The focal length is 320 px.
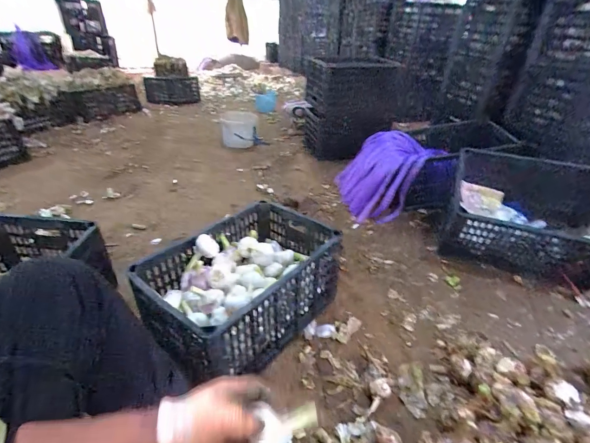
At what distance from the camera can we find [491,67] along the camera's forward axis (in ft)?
4.645

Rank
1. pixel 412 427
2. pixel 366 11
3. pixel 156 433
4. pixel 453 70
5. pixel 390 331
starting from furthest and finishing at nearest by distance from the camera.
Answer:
pixel 366 11, pixel 453 70, pixel 390 331, pixel 412 427, pixel 156 433

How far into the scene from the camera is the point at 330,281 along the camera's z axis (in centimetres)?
90.4

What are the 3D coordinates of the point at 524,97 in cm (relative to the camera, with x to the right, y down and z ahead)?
(92.0, -49.4, 128.2)

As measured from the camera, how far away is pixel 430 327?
0.858 meters

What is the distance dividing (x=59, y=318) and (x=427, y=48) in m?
2.393

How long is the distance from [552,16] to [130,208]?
70.18 inches

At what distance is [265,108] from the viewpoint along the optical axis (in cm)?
281.7

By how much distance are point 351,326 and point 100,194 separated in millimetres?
1241

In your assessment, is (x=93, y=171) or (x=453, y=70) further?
(x=93, y=171)

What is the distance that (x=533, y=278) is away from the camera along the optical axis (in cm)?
99.0

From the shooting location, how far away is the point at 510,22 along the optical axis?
129.6 centimetres

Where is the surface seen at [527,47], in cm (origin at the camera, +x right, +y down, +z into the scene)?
(90.5, -67.5, 124.5)

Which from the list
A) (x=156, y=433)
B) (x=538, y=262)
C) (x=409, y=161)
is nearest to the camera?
(x=156, y=433)

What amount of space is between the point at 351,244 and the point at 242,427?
902 mm

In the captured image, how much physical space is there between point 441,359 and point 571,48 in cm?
116.6

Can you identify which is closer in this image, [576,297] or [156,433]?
[156,433]

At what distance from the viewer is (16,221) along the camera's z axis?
877 mm

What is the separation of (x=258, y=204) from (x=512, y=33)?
128.3 cm

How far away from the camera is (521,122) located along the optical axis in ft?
4.364

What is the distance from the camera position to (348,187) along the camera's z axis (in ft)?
4.622

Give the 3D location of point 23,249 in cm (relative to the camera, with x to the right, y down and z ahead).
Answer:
(-73.9, 7.6, 88.3)

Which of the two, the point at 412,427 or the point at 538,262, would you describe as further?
the point at 538,262
